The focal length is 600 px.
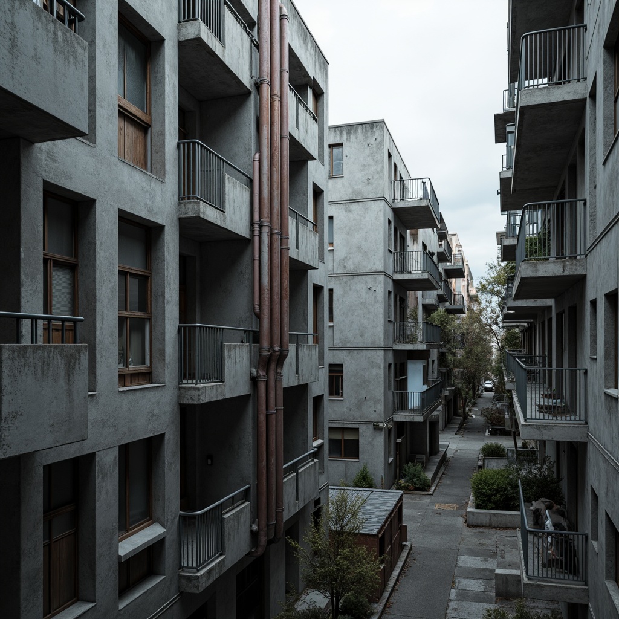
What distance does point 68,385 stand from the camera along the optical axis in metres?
6.43

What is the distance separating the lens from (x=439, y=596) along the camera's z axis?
55.7ft

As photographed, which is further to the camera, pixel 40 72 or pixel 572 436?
pixel 572 436

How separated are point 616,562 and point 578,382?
418 cm

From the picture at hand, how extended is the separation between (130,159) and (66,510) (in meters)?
5.61

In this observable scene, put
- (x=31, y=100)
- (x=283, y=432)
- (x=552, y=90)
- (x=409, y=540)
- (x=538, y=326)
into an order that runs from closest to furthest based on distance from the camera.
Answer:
1. (x=31, y=100)
2. (x=552, y=90)
3. (x=283, y=432)
4. (x=409, y=540)
5. (x=538, y=326)

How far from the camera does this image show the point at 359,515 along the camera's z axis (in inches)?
711

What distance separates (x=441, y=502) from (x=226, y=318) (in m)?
18.0

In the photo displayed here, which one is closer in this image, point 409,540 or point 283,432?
point 283,432

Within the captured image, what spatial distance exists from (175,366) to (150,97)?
188 inches

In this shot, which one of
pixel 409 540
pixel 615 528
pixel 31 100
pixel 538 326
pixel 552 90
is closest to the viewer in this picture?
pixel 31 100

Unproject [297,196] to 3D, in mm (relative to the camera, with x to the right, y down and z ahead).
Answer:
(-368, -3363, 17734)

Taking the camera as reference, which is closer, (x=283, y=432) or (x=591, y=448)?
(x=591, y=448)

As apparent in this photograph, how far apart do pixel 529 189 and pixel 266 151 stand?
27.9ft

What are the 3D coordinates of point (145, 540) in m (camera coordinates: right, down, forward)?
(-2.63, 3.70, 9.56)

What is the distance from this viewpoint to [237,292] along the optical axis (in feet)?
43.5

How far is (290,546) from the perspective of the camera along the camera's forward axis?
1644cm

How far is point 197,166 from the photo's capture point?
10.9m

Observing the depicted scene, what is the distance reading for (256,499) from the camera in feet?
42.4

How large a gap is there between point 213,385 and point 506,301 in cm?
1693

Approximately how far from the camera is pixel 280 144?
14.1 metres

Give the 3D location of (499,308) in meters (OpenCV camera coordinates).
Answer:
(14.37, -0.07, 45.34)

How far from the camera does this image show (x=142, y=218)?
9.91 metres
